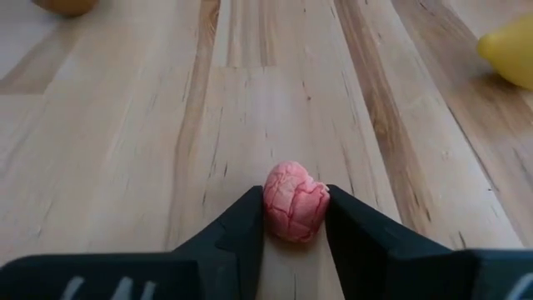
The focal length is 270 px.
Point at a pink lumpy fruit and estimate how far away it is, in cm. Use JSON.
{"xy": [295, 195], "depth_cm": 9.4}
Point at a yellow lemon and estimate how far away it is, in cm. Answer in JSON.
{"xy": [505, 45], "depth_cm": 14.3}
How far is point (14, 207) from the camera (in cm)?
11.9
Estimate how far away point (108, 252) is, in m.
0.108
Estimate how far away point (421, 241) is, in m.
0.063
